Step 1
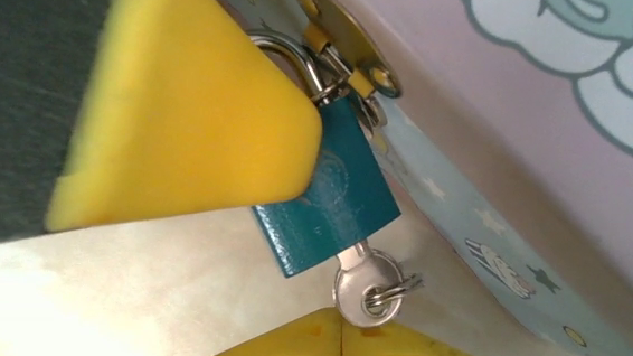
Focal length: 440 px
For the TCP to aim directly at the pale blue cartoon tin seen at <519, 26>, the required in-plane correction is 21 mm to the right and 64 mm up.
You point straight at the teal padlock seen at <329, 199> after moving 3 mm to the left and 31 mm up.
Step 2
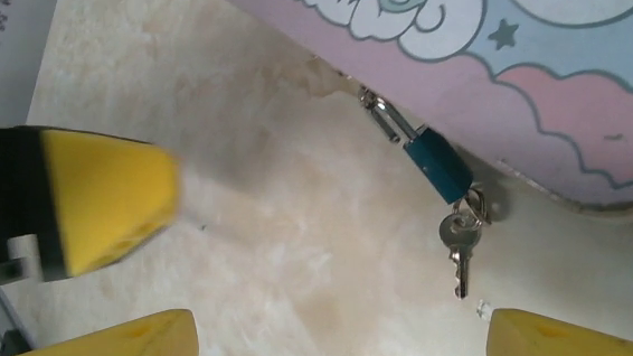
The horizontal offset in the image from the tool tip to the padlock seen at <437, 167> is 31 mm to the right.
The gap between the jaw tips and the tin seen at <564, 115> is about 61 mm.
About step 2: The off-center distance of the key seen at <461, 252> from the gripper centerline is 44 mm to the right.
